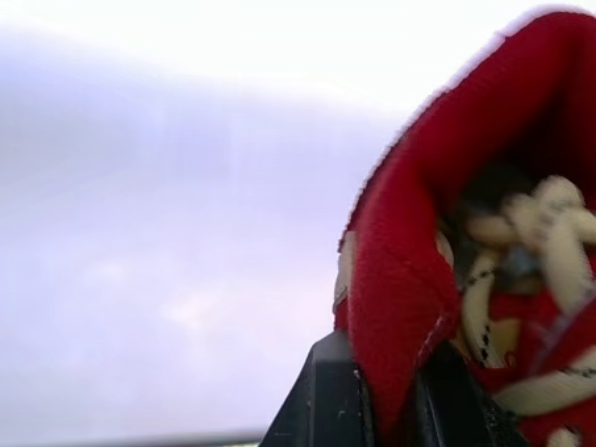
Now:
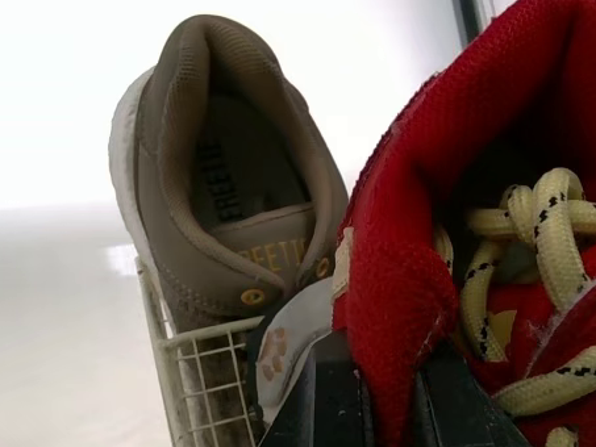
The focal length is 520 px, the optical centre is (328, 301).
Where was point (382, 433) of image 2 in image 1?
on the gripper
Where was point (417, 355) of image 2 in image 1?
on the gripper
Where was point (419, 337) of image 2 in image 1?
on the gripper
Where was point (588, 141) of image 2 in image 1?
on the gripper
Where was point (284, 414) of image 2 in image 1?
on the gripper
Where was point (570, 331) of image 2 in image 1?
on the gripper
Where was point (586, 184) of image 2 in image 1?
on the gripper
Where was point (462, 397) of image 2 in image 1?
on the gripper
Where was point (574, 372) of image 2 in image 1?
on the gripper
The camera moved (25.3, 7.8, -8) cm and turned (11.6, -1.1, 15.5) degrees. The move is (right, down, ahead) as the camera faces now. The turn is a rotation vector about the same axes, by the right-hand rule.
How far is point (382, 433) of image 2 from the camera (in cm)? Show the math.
In image 1: it moves with the camera, so can't triangulate
Depth ~ 7.1 cm
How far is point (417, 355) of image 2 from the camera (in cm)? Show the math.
In image 1: it moves with the camera, so can't triangulate
Depth ~ 7.2 cm
